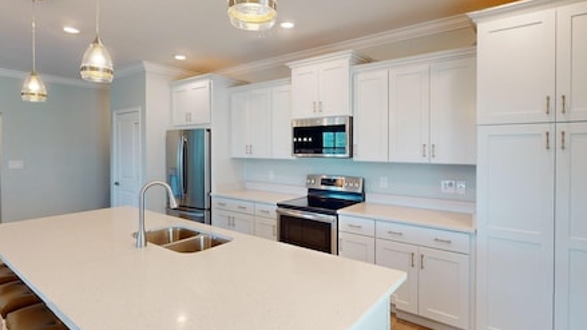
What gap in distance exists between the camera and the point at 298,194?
3982 mm

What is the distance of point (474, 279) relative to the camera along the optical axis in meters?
2.32

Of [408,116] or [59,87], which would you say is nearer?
[408,116]

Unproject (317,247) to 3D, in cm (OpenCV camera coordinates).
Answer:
(23, 79, 306)

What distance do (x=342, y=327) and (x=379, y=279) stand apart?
0.43 metres

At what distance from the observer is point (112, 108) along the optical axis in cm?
492

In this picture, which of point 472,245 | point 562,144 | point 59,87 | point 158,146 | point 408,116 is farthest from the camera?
point 59,87

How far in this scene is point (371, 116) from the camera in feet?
9.96

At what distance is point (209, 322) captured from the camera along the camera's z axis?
3.50 feet

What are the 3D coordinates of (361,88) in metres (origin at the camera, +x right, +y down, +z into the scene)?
(0.68, -0.76, 3.07)

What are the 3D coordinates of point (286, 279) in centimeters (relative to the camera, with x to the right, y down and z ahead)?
(-3, 50, 140)

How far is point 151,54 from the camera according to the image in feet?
12.7

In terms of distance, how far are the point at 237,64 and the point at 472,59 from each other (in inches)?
117

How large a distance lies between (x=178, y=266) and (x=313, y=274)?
651mm

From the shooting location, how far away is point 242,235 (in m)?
2.06

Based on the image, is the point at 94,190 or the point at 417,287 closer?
the point at 417,287

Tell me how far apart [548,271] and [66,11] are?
4.11m

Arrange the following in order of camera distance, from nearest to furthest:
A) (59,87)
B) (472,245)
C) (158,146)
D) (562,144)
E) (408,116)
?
(562,144) → (472,245) → (408,116) → (158,146) → (59,87)

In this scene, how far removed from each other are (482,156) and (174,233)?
2273mm

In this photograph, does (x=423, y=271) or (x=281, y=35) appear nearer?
(x=423, y=271)

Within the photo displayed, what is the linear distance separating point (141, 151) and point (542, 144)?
449 centimetres

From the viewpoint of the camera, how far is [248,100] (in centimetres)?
410

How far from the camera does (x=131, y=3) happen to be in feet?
8.16
